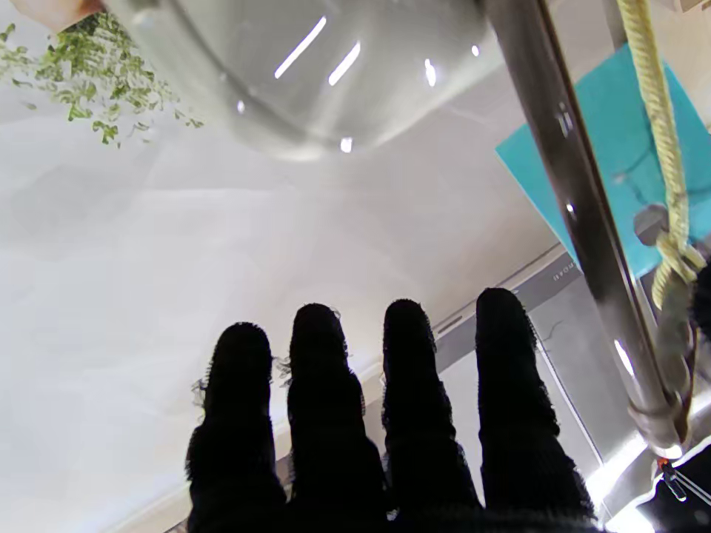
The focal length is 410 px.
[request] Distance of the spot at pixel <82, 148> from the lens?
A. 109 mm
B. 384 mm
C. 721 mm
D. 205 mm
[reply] B. 384 mm
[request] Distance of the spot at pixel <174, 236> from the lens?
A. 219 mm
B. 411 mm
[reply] B. 411 mm
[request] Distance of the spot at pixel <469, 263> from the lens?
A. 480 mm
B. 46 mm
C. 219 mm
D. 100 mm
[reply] A. 480 mm
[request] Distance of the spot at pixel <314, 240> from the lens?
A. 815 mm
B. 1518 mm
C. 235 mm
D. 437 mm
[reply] D. 437 mm
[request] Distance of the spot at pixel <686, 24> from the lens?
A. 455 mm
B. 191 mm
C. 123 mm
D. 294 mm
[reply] A. 455 mm
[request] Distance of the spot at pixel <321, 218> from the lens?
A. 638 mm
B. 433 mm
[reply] B. 433 mm
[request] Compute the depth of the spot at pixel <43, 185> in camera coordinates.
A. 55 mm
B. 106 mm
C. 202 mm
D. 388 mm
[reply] D. 388 mm
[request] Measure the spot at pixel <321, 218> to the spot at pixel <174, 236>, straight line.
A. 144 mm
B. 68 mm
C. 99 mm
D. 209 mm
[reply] A. 144 mm
